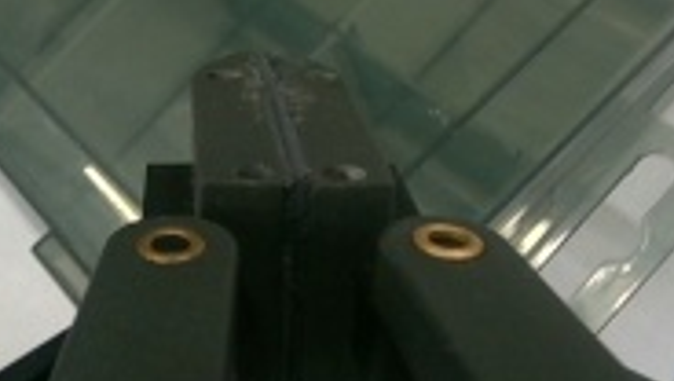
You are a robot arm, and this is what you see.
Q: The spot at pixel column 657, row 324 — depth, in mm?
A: The distance from the camera to the spot at pixel column 657, row 324 is 168 millimetres.
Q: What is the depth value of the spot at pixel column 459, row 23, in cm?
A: From where the picture was taken, the spot at pixel column 459, row 23 is about 19.2 centimetres away.
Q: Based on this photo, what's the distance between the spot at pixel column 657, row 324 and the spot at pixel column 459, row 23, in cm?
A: The distance separating the spot at pixel column 657, row 324 and the spot at pixel column 459, row 23 is roughly 7.7 centimetres.
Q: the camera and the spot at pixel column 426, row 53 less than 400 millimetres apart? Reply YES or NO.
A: YES
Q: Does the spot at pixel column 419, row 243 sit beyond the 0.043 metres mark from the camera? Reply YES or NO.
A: YES
